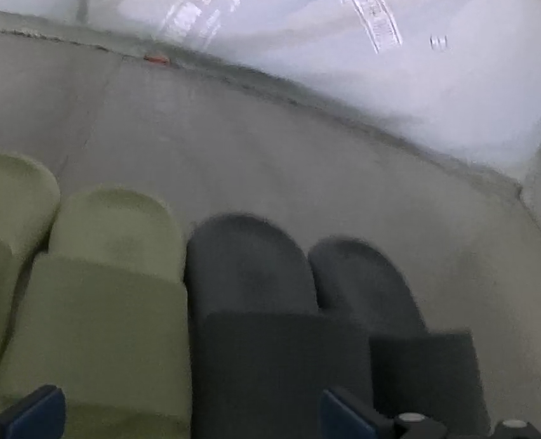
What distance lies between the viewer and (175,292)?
0.267m

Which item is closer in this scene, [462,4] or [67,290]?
[67,290]

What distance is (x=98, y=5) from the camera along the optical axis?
642 millimetres

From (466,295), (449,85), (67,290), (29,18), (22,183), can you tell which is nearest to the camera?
(67,290)

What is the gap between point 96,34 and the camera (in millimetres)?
664

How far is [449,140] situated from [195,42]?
48.5 cm

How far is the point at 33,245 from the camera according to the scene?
301 mm

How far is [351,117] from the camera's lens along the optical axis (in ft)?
2.623

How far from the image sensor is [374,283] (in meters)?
0.383

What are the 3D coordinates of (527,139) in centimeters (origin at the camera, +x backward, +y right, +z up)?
(-82.8, 51.4, 17.0)

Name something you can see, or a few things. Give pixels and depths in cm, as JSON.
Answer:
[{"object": "pale shelf floor", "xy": [250, 141], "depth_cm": 59.2}]

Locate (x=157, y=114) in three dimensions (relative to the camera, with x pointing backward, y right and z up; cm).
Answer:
(-55.6, -13.5, 13.1)

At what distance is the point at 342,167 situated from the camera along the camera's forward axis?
0.643m

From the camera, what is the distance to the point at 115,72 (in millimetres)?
612

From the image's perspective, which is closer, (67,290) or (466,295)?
(67,290)

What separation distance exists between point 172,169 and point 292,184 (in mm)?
146

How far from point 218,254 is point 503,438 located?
0.276m

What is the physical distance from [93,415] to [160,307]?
0.234 feet
